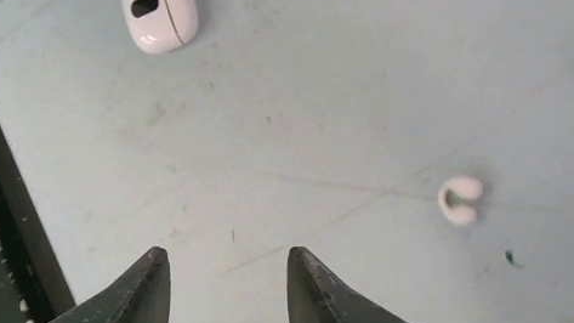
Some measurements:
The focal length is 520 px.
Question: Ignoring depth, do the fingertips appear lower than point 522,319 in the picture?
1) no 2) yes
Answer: 1)

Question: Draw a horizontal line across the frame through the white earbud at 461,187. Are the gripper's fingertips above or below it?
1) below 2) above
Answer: 1)

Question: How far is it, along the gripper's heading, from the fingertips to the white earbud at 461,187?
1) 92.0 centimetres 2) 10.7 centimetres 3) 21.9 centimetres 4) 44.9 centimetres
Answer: 2)

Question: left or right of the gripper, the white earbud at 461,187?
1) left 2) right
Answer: 2)

